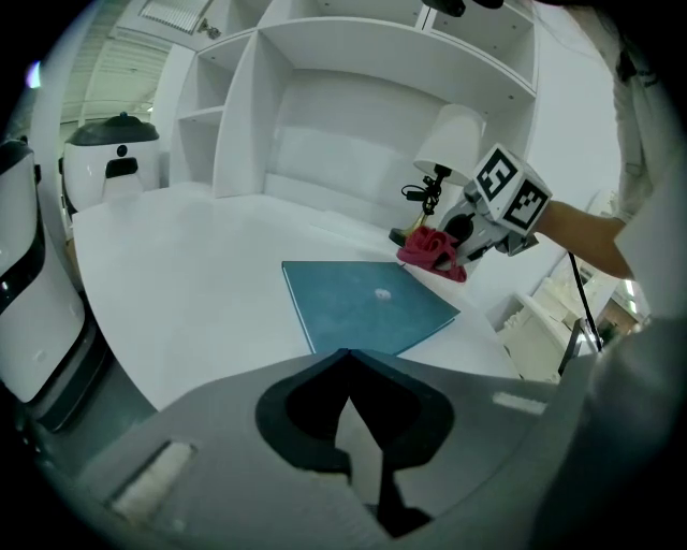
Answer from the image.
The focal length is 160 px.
Is point (420,329) more than 6.9 centimeters from where the picture was taken?
Answer:
yep
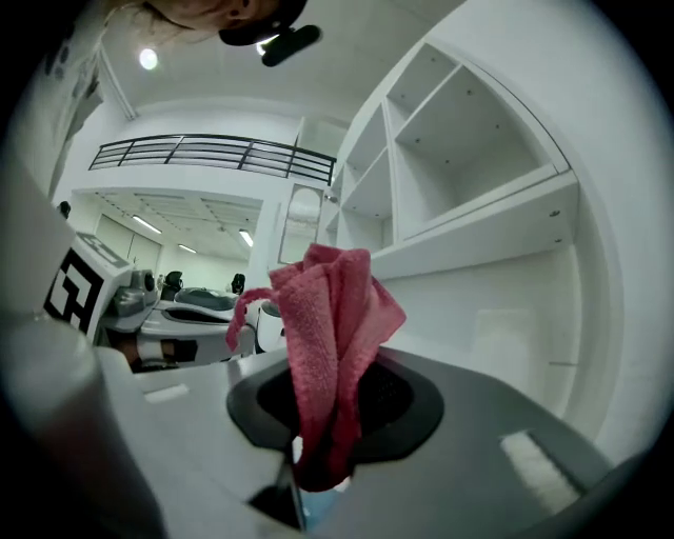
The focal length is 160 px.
Is point (296,302) more than 11 centimeters from where the picture was taken?
Answer:
nope
